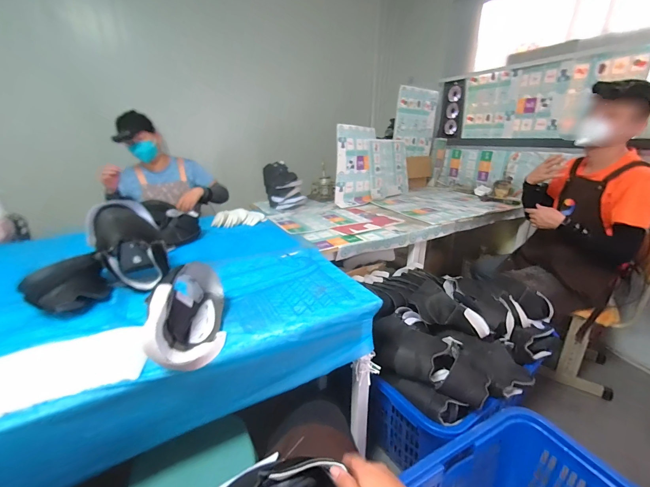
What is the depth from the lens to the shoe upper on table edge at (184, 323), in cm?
64.8
